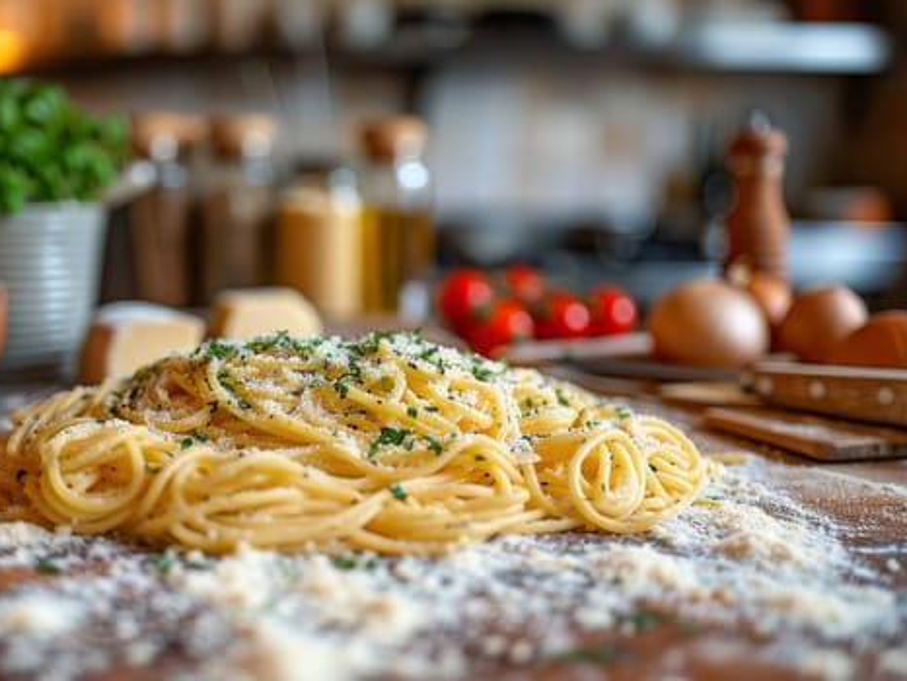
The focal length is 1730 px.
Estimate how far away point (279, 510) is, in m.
0.774
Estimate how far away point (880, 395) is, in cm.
94.1
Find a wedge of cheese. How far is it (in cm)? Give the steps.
Location: (135, 339)
Opposite edges: (80, 357), (201, 320)
Apparent span = √((201 - 80)² + (357 - 320)²) = 127 px
Real span ≈ 7.9 cm
Distance = focal length × real span / apparent span = 1730 × 7.9 / 127 = 107.6 cm
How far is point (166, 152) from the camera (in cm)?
147.6
